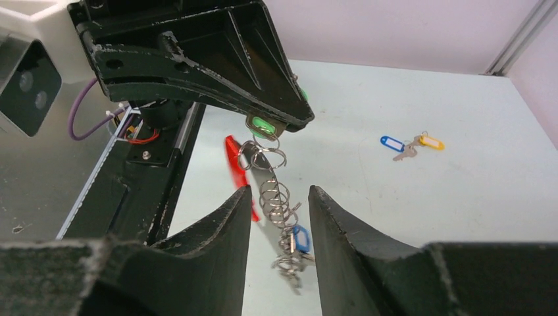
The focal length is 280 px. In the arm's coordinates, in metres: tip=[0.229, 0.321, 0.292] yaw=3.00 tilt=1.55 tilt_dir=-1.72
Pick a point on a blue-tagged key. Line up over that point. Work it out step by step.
Blue-tagged key: at (391, 143)
Going straight down, the gripper lands at: (265, 303)
Offset right in the picture ≈ 0.229 m
Offset up in the picture ≈ 0.276 m
Picture right, in the arm's axes = (cos(yaw), sin(yaw)) = (cos(3.00), sin(3.00)) = (-0.990, 0.141)
Picture up, in the arm's axes = (-sin(yaw), cos(yaw)) = (-0.141, -0.990)
Move = offset right × picture right + offset up × picture up = 0.229 × (-0.990, 0.141) + 0.276 × (-0.141, -0.990) = (-0.266, -0.241) m
Goal = tip + move = (0.229, 0.321) + (-0.266, -0.241) = (-0.037, 0.080) m
Distance to move = √((-0.266)² + (-0.241)²) = 0.359 m
Lined up before moving (within 0.02 m)? 0.359 ≥ 0.02, so no
